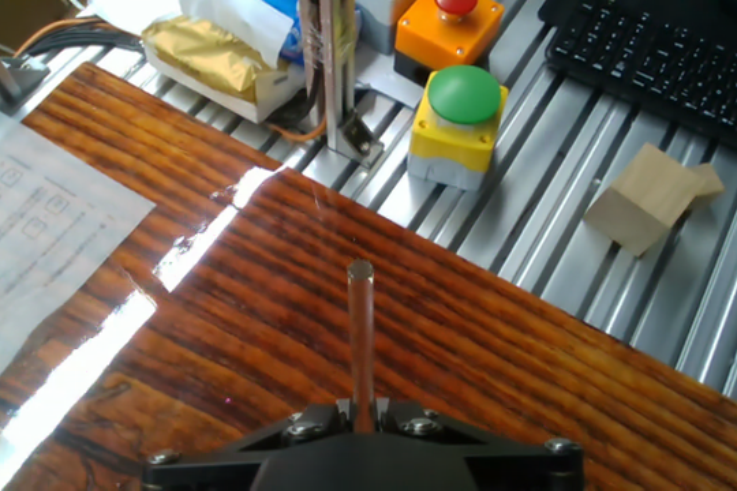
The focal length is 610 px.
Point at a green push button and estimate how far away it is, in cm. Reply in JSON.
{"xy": [466, 89], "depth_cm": 50.5}
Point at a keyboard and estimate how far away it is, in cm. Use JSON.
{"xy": [657, 63], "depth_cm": 61.9}
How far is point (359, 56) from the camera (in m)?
0.63
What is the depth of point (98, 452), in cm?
44.7
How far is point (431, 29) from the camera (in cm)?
56.4
